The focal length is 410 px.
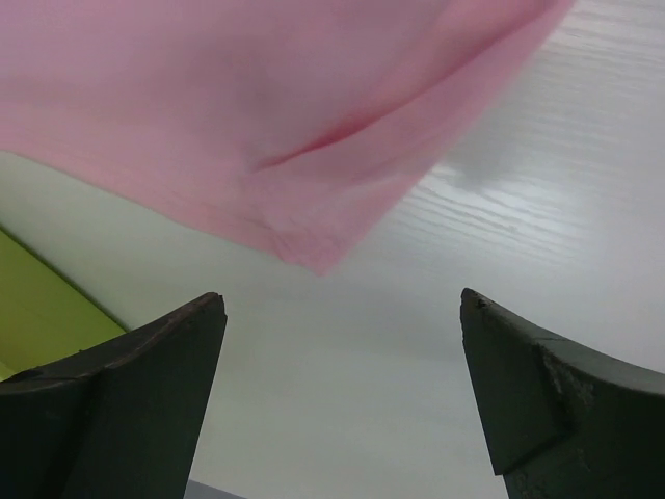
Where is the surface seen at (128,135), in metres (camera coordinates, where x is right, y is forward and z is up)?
(-0.103, 0.198, 0.056)

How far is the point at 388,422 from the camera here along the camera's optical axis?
28.1 centimetres

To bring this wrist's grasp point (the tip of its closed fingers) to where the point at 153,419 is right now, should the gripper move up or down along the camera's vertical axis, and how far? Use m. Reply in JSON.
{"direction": "down", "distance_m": 0.021}

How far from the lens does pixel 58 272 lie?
10.60 inches

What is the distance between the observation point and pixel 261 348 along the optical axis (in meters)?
0.27

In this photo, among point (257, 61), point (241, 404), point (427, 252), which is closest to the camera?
point (257, 61)

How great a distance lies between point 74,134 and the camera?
8.08 inches

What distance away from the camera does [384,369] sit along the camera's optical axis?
0.826 ft

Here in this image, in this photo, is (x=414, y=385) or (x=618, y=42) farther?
(x=414, y=385)

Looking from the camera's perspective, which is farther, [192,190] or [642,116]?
[192,190]

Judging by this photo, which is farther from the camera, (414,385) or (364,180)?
(414,385)

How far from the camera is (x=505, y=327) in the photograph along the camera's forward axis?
10.6cm

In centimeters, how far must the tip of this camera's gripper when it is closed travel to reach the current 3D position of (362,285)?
7.1

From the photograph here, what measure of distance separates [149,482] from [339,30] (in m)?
0.16

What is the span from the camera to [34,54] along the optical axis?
0.608 feet

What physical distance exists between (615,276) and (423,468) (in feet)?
0.67

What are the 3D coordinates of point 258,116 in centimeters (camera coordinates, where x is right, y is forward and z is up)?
(-3.5, 17.9, 5.9)

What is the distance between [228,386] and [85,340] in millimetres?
100

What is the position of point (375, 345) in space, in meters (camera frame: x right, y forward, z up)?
(0.023, 0.242, -0.057)

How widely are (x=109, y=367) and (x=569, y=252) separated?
0.18 m

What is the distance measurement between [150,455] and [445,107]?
15.1 centimetres

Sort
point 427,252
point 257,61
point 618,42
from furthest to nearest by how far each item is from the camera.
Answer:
point 427,252
point 257,61
point 618,42

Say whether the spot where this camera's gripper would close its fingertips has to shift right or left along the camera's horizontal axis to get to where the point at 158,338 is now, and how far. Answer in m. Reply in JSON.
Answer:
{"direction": "left", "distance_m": 0.045}

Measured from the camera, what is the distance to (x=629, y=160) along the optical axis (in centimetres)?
15.6

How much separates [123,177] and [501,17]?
0.624 feet

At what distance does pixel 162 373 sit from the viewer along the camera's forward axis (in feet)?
0.32

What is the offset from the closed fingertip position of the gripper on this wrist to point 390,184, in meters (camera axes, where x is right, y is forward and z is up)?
(0.023, 0.034, 0.049)
